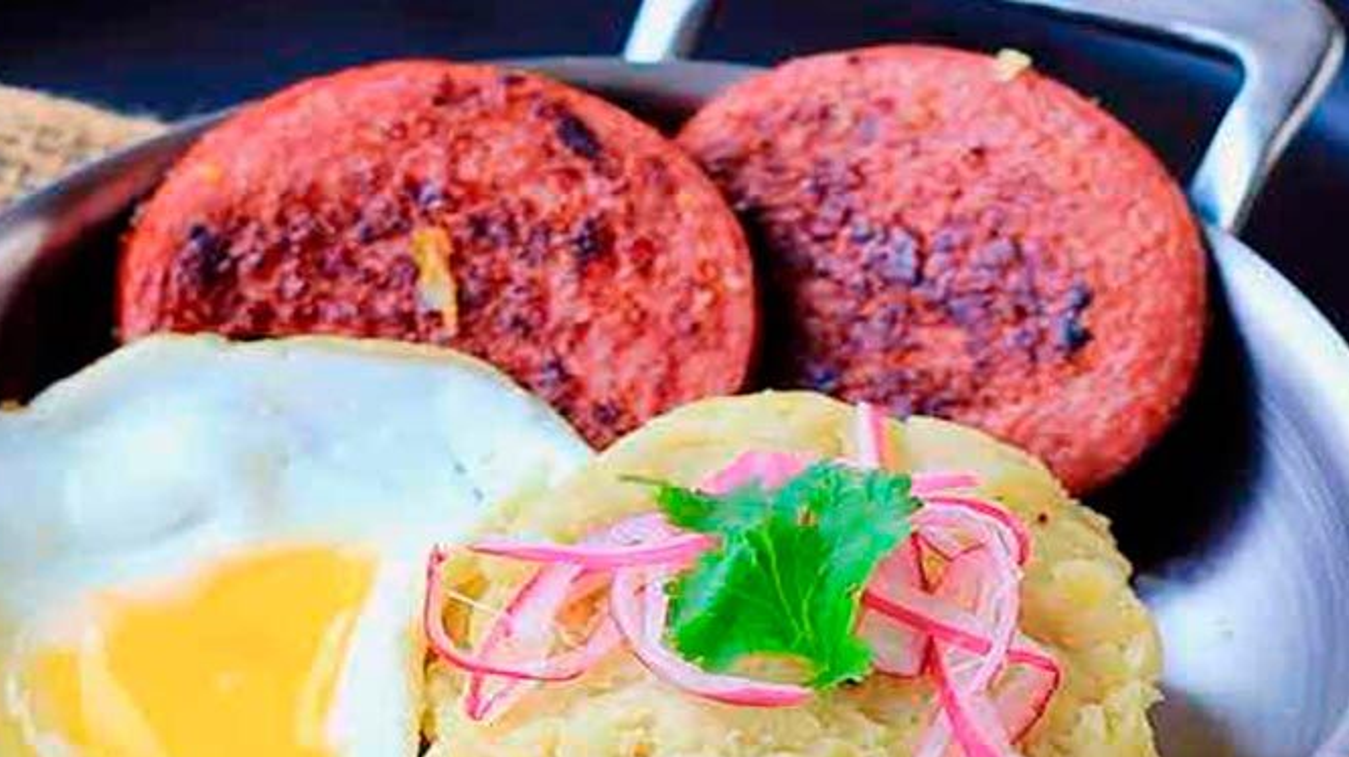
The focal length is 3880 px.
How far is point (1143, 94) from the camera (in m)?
0.609
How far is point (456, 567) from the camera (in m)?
0.458
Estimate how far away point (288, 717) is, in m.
0.460
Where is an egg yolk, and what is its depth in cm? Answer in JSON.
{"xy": [203, 701], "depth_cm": 46.0}
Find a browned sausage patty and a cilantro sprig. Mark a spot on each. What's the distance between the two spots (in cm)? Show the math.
Browned sausage patty: at (458, 237), depth ≈ 51.0 cm
Cilantro sprig: at (784, 567), depth ≈ 42.6 cm
Offset in the image plane ≈ 6.1 cm
Depth offset = 51.0 − 42.6 = 8.4 cm
Straight-line distance = √(offset in the image plane² + depth offset²) = √(6.1² + 8.4²) = 10.4 cm
